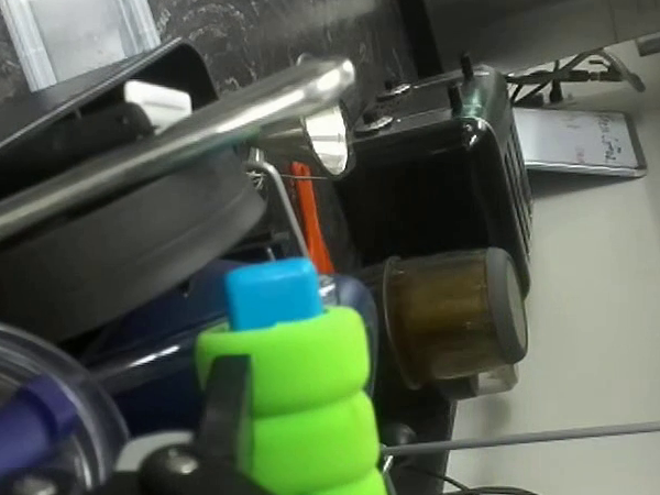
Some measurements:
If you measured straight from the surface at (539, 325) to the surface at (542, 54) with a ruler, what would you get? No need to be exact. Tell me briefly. Close to 76 centimetres.
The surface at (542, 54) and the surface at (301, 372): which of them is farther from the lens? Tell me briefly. It would be the surface at (542, 54).
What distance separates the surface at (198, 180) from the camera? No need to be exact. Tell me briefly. Close to 19 centimetres.
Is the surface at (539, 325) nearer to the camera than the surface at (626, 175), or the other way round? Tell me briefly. The surface at (539, 325).
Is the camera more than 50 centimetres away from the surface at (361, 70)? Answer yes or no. yes
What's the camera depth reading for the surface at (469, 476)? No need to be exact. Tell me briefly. It's roughly 85 centimetres from the lens.
